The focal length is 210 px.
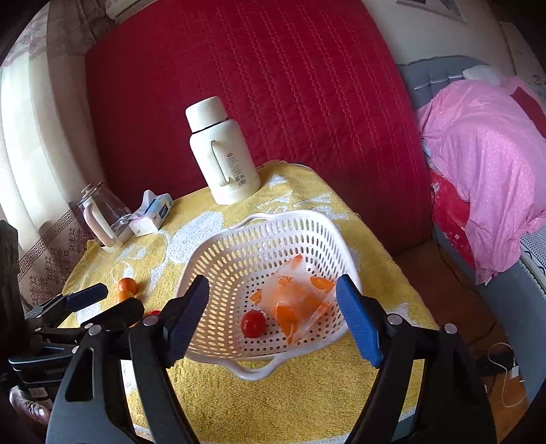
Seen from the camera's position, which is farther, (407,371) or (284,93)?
(284,93)

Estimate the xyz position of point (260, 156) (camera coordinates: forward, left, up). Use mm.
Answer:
(933, 45, 310)

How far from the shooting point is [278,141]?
0.903 metres

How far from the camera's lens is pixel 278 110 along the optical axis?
856mm

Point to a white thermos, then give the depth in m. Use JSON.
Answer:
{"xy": [222, 154], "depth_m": 0.414}

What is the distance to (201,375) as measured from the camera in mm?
173

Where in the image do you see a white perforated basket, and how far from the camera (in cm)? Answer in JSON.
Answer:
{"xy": [273, 219], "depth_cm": 24.6}

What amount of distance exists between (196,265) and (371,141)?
94.9 cm

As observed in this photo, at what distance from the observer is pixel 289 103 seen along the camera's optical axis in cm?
84.1

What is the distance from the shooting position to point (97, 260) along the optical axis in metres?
0.477

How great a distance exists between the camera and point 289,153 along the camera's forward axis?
919 millimetres

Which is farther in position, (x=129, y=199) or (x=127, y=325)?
(x=129, y=199)

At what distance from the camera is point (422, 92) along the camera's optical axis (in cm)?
86.8

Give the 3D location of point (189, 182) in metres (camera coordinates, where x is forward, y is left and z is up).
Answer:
(0.998, 0.415, 0.210)

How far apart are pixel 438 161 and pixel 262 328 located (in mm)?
1188

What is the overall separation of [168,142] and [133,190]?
0.364 m

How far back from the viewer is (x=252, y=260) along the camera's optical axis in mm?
264

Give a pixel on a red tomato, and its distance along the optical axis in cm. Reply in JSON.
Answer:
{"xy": [253, 323], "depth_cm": 19.2}

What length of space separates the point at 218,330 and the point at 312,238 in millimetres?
148

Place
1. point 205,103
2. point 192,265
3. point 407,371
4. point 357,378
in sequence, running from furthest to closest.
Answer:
point 205,103, point 192,265, point 357,378, point 407,371
